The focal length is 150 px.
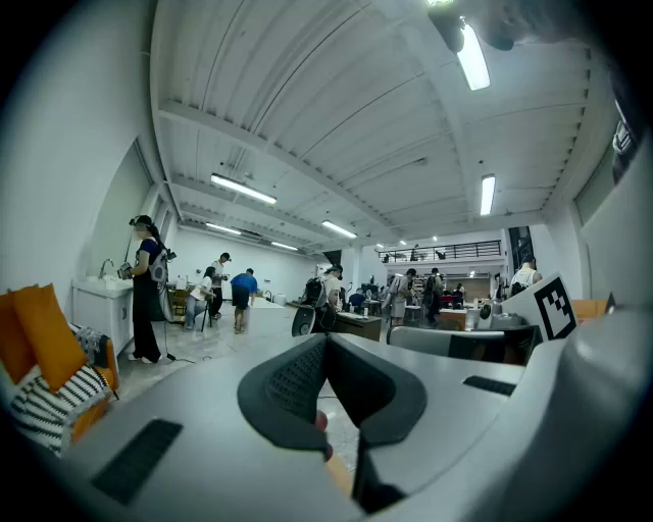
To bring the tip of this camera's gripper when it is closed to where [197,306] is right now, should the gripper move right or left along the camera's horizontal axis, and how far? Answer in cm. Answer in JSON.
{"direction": "left", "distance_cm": 246.2}

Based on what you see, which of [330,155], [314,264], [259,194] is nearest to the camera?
[330,155]

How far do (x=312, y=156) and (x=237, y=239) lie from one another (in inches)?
174.53

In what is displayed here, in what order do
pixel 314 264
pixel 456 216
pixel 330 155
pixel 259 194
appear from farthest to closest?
pixel 314 264, pixel 456 216, pixel 259 194, pixel 330 155

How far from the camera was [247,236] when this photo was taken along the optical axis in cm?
533.0

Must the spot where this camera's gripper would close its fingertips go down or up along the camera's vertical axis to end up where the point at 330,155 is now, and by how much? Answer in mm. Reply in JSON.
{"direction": "up", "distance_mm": 1620}

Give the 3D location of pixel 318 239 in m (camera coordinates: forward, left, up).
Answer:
(5.707, 0.240, 0.722)

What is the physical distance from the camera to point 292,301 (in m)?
6.030

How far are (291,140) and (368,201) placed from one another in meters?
2.100

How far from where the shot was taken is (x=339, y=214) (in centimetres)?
404.2

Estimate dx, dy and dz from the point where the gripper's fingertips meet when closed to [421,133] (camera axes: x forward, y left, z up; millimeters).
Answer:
(1333, -1212, 1642)

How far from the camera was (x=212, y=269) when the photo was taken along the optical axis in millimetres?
3113

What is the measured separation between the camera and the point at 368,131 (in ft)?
5.205

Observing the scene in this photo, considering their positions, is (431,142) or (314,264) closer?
(431,142)

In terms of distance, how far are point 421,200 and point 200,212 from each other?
6.242m

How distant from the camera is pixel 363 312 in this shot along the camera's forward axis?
7.965 ft

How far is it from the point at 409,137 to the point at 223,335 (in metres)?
4.427

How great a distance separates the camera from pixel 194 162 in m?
2.093

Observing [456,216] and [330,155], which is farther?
[456,216]

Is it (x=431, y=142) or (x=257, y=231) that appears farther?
(x=257, y=231)

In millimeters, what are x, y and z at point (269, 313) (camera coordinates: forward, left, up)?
(3216, 1229, -1227)

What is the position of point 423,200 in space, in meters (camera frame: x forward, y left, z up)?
(2.905, -2.135, 1.261)

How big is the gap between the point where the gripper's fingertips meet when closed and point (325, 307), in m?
1.985

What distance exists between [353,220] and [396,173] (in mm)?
2125

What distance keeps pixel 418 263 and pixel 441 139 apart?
4141 millimetres

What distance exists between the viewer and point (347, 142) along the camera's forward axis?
5.945ft

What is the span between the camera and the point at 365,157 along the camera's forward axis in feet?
6.753
